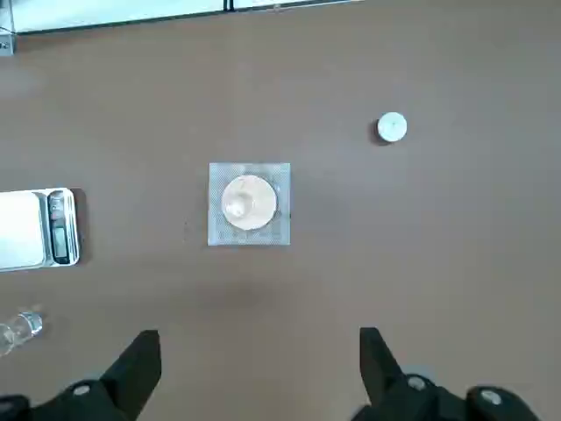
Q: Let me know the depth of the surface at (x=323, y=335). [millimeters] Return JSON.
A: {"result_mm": 647}
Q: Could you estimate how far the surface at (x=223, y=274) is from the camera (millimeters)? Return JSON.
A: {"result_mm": 650}
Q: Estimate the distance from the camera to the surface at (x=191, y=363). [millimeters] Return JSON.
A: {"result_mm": 658}
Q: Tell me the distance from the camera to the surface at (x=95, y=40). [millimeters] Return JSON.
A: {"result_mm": 644}
